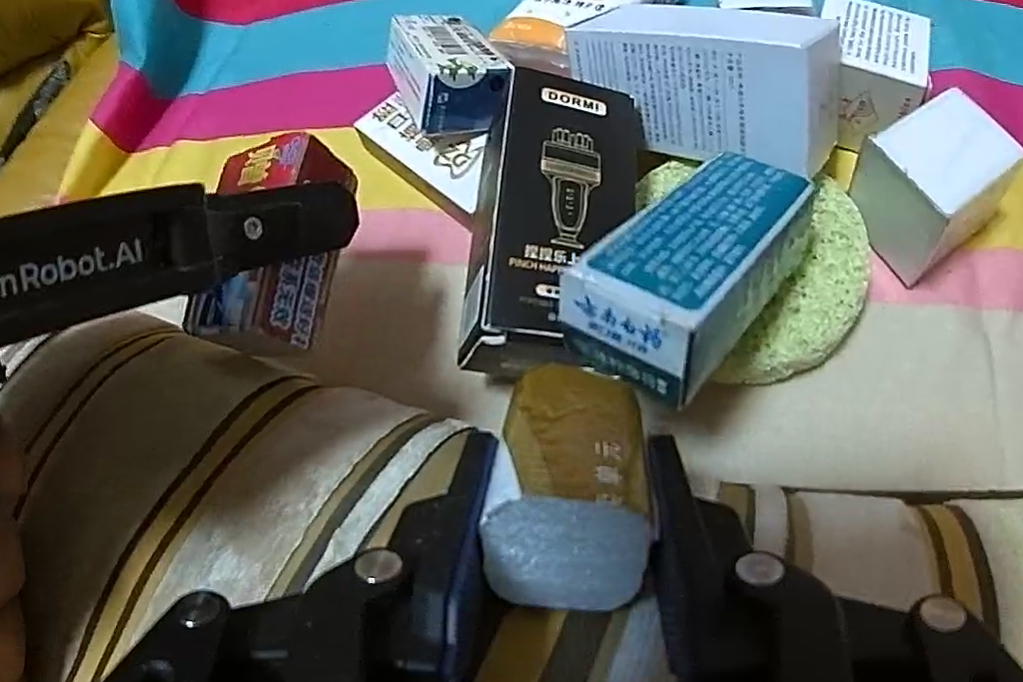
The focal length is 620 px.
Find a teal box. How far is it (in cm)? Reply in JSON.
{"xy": [655, 305], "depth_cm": 11.9}
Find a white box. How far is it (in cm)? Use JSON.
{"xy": [927, 179], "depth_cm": 14.5}
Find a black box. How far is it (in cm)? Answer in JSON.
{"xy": [561, 152], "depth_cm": 16.4}
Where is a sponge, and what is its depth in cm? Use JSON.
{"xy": [811, 314], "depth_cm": 16.1}
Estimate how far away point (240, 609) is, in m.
0.070
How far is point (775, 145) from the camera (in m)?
0.164
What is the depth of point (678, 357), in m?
0.118
